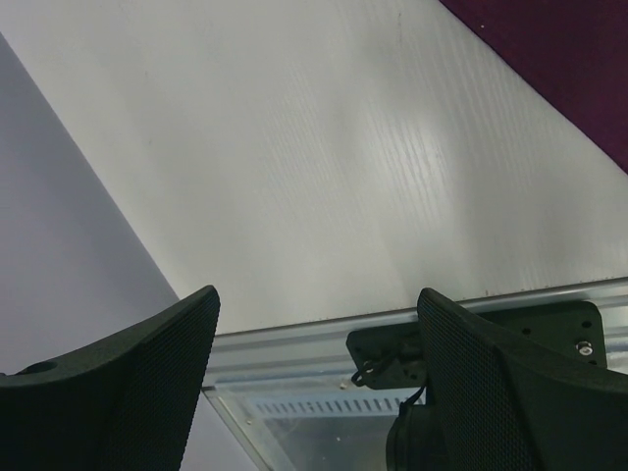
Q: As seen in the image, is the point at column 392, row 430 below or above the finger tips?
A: below
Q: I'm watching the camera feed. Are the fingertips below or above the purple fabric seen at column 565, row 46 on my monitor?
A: below
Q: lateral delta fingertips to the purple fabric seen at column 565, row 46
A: 0.133m right
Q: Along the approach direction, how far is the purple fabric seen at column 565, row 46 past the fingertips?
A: 0.132m
